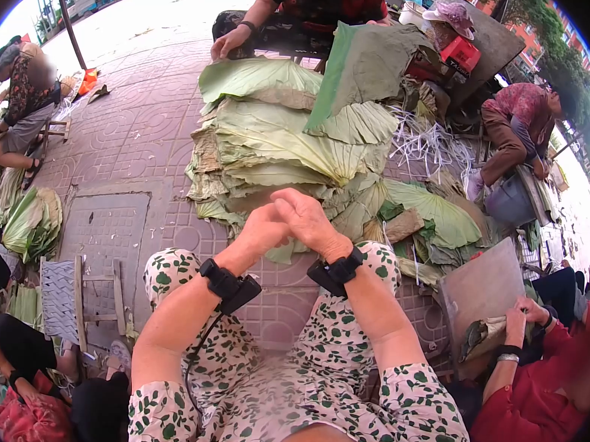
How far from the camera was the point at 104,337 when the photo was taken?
0.547 meters

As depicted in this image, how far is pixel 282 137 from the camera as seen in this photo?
19.62 inches

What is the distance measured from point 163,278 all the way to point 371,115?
2.255ft

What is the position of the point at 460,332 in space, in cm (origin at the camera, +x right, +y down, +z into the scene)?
(41.9, 27.1, 41.8)

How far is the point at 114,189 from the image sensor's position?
0.758m

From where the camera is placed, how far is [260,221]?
0.330 meters

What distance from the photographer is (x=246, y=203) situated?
1.971 ft

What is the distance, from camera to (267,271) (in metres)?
0.732

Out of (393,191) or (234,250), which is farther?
(393,191)

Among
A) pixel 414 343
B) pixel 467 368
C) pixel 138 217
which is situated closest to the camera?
pixel 414 343

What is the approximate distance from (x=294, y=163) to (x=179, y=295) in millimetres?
353

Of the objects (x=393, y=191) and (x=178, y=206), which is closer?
(x=178, y=206)

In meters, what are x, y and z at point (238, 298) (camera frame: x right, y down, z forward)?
(-0.084, 0.116, 0.327)

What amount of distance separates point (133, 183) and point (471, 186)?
172.6 cm

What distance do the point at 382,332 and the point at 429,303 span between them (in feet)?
2.152

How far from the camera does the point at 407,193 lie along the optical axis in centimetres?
97.0

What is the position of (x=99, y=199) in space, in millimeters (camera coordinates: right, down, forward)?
(-845, -106, 734)

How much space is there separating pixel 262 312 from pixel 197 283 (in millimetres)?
460

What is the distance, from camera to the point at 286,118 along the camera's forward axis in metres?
0.515

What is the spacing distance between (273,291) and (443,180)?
3.431 feet

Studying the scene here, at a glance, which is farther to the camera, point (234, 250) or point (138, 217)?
point (138, 217)

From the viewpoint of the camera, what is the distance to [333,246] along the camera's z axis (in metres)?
0.329

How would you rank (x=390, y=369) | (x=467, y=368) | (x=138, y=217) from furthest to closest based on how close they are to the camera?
(x=138, y=217)
(x=467, y=368)
(x=390, y=369)
